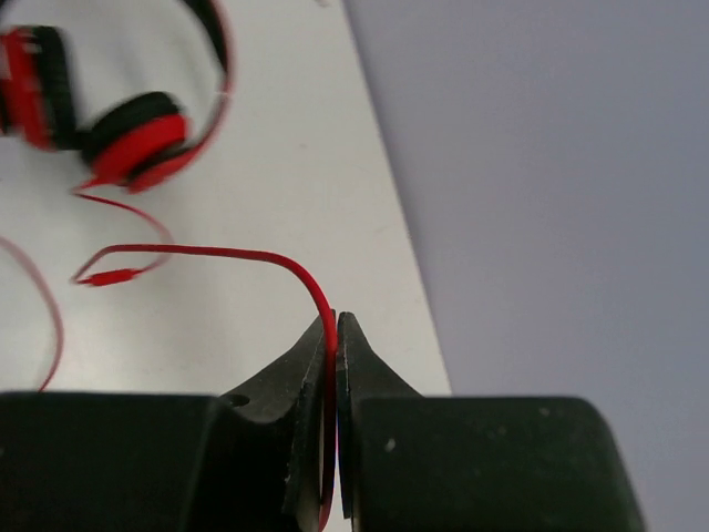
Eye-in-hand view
With the wrist camera held in place, toward which side should the headphones be moved to centre it horizontally in the image?

right

Give the horizontal direction the red ear cup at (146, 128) has to move in to be centred in the image.

right

